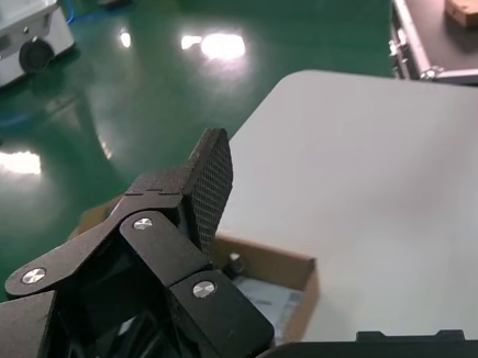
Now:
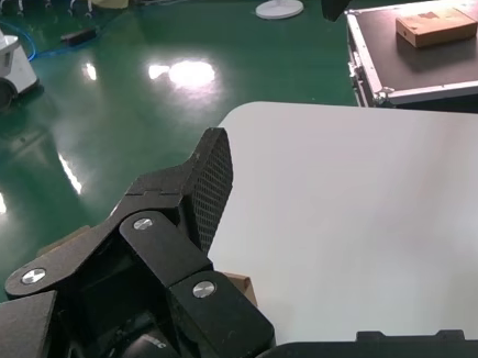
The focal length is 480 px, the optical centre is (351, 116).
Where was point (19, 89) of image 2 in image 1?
[56, 51]
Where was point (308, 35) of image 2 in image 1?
[346, 11]
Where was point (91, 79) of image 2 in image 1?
[126, 45]
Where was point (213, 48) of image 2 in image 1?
[249, 20]
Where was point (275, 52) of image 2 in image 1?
[311, 27]
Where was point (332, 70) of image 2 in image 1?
[371, 48]
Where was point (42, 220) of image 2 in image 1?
[75, 182]
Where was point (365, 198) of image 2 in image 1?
[430, 179]
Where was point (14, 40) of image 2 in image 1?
[54, 1]
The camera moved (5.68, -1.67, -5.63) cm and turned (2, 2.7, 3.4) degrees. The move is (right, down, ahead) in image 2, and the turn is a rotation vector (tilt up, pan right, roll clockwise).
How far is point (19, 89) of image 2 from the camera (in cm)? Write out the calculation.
Match in image 1: (56, 51)
Lens distortion: too large to triangulate
Depth ≈ 229.4 cm
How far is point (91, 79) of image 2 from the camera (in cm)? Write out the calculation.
Match in image 1: (126, 45)
Lens distortion: small
Without the rotation = (126, 45) rotated by (-2, -2.7, -3.4) degrees = (95, 75)
Disparity in x = 95 - 91 = 4 px, too small to triangulate
Depth ≈ 244.0 cm
